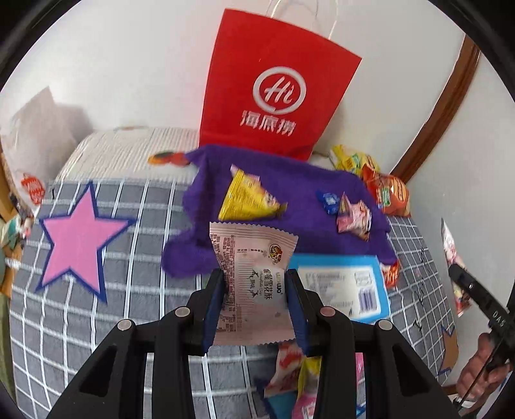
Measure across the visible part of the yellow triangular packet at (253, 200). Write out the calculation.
True span ≈ 8.4 cm
Edge pixels: (226, 193), (285, 209)
Span in pixels = √((285 - 226)² + (209 - 193)²) = 61 px
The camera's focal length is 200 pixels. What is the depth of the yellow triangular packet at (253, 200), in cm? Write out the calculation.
Distance from the camera = focal length × true span / span in pixels = 200 × 8.4 / 61 = 27.5 cm
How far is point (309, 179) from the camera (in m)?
0.368
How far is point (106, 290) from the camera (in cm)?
17.1
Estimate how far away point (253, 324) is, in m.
0.105
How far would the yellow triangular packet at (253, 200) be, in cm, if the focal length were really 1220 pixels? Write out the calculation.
Distance from the camera = focal length × true span / span in pixels = 1220 × 8.4 / 61 = 168.0 cm
